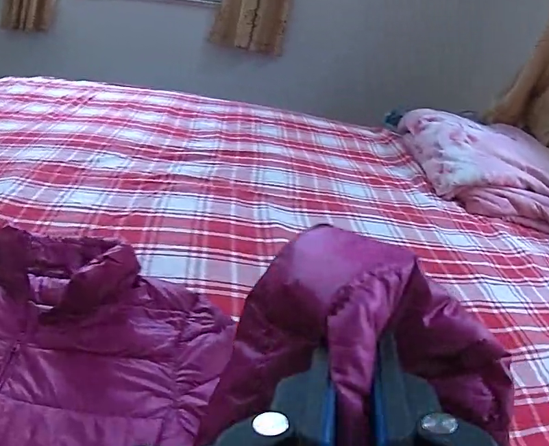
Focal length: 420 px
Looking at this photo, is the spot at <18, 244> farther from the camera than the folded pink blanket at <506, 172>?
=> No.
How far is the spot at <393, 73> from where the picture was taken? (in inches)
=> 80.5 in.
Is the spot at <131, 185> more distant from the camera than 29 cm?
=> Yes.
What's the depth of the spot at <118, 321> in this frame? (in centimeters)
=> 37.3 cm.
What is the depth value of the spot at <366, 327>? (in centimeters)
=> 10.1 cm.
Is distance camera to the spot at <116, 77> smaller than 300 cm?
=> Yes.
